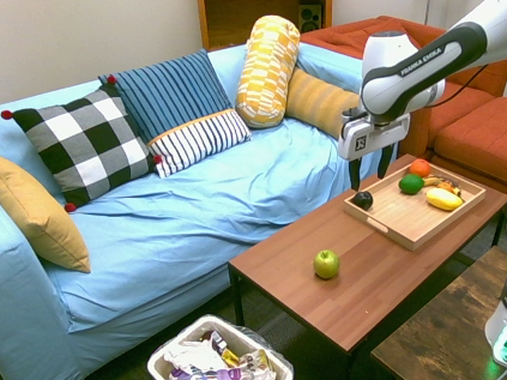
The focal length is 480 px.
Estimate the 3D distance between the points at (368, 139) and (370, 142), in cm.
1.2
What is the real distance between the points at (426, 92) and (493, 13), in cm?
20.0
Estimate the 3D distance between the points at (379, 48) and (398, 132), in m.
0.23
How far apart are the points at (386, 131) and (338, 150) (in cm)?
12.6
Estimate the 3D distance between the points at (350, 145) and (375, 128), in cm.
7.7
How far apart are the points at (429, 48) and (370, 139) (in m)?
0.30
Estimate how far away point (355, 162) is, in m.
1.07
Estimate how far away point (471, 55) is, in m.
0.75
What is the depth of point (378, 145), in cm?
107.9
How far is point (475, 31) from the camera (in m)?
0.74
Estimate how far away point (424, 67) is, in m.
0.80
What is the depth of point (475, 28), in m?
0.74
